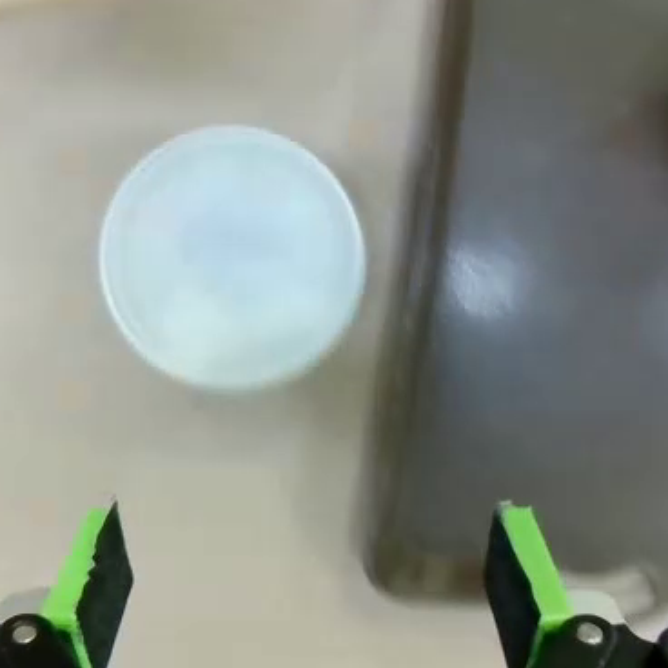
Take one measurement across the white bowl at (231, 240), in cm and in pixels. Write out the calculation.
True size ≈ 12.3 cm
Edges: (233, 127), (233, 389)
Size in pixels = 389 − 127 = 262 px
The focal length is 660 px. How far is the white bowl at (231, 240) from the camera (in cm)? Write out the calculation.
Depth = focal length × true size ÷ size in pixels = 660 × 12.3 ÷ 262 = 31.0 cm
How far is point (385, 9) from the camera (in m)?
0.299
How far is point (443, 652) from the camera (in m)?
0.364
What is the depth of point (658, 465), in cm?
33.9
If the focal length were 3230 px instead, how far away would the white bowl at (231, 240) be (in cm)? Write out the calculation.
Depth = focal length × true size ÷ size in pixels = 3230 × 12.3 ÷ 262 = 151.6 cm
